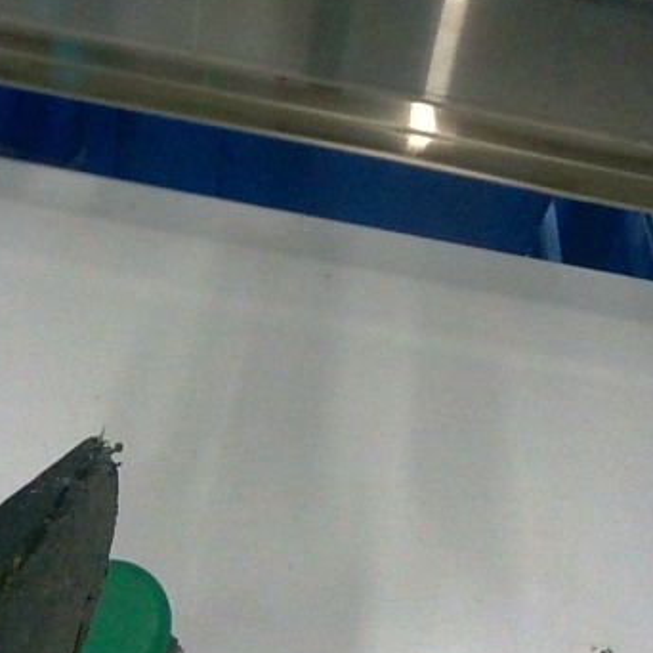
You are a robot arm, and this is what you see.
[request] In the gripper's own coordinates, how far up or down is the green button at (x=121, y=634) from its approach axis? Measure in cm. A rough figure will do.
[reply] down 11 centimetres
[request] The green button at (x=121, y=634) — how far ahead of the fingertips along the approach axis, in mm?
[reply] roughly 52 millimetres
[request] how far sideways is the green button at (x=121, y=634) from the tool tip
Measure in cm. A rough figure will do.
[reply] left 7 centimetres
